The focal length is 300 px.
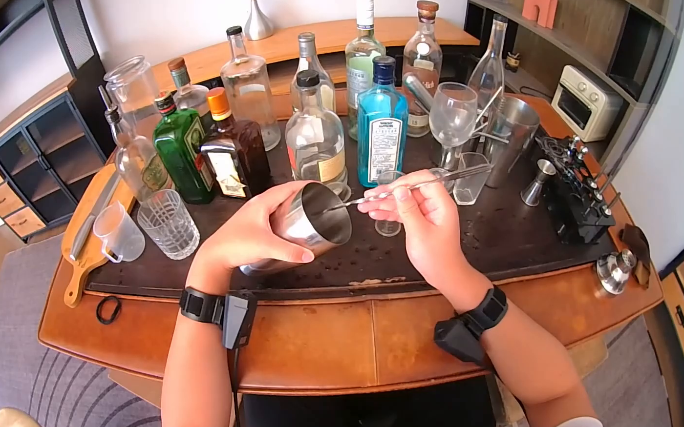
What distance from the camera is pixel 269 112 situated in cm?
57.0

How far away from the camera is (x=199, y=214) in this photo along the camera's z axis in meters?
0.53

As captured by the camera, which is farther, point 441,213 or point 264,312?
point 264,312

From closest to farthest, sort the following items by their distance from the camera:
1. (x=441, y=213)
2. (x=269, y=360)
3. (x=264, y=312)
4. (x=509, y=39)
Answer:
(x=441, y=213)
(x=269, y=360)
(x=264, y=312)
(x=509, y=39)

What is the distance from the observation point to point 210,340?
302mm

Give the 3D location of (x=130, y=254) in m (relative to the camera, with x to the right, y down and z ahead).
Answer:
(-0.390, 0.076, 0.454)

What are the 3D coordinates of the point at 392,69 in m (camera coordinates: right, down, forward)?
(0.073, -0.206, 0.394)

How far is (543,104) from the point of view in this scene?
74.4 cm

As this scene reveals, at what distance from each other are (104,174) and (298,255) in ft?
1.95

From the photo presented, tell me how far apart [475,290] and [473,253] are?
0.18m

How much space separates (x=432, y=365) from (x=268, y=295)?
25.2 centimetres

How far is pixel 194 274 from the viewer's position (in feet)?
1.03

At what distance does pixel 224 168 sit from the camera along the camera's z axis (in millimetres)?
472

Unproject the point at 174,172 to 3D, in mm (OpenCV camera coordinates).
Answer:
(-290, -73, 462)

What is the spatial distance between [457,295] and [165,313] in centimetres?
42.2

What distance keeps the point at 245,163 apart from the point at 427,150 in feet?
1.21

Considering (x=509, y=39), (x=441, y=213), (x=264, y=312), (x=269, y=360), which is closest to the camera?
(x=441, y=213)

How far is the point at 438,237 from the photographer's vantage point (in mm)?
294

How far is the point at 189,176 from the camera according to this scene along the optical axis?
479 millimetres

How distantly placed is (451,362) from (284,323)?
0.23m

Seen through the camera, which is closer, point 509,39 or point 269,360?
point 269,360

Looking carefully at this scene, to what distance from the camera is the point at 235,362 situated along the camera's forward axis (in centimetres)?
31.9

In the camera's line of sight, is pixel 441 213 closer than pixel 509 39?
Yes
